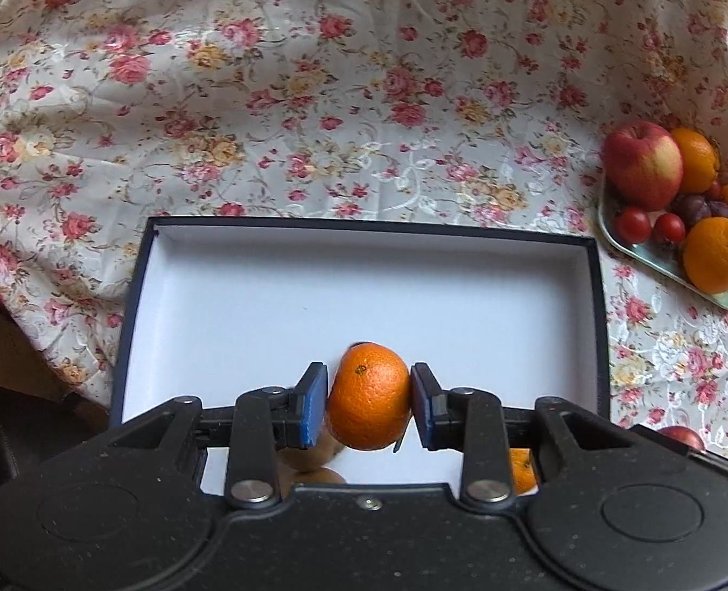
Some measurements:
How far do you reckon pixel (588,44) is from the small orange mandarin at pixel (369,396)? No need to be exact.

Around 354 mm.

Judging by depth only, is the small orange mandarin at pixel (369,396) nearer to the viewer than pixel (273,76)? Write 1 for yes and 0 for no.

1

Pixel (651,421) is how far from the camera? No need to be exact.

Around 244 mm.

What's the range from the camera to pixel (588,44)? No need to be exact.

Around 269 mm.

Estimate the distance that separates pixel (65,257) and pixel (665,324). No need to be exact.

Around 488 mm.

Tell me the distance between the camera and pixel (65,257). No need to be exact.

Around 248 mm.

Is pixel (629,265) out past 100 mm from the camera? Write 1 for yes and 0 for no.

1

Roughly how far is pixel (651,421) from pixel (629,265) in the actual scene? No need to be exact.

Around 132 mm.

